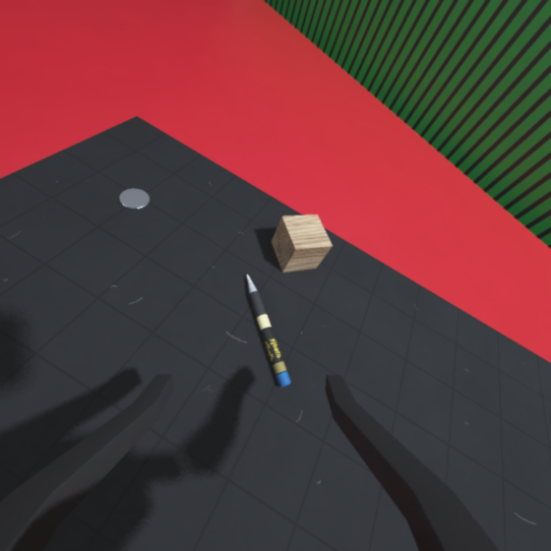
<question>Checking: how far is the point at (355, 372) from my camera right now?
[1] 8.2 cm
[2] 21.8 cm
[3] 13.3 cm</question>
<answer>[2]</answer>
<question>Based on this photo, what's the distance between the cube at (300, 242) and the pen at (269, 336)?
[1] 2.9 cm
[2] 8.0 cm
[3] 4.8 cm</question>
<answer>[2]</answer>
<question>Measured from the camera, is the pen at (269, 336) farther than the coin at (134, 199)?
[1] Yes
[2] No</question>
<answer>[2]</answer>
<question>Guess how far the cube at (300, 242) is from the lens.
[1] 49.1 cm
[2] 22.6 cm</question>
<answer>[2]</answer>
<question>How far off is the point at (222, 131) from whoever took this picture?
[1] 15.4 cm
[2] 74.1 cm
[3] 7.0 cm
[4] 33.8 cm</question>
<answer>[4]</answer>
